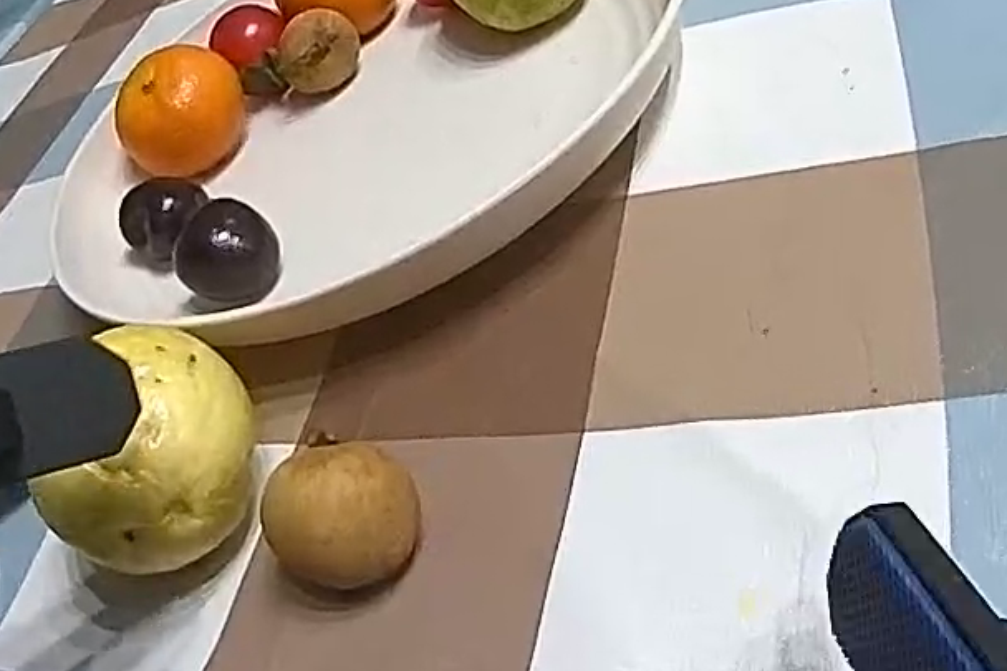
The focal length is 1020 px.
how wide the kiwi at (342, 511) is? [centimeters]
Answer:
It measures about 2.9 centimeters.
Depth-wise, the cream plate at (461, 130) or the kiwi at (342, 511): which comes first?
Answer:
That's the kiwi.
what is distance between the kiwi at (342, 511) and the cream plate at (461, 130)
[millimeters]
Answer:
About 133 millimeters, straight-line.
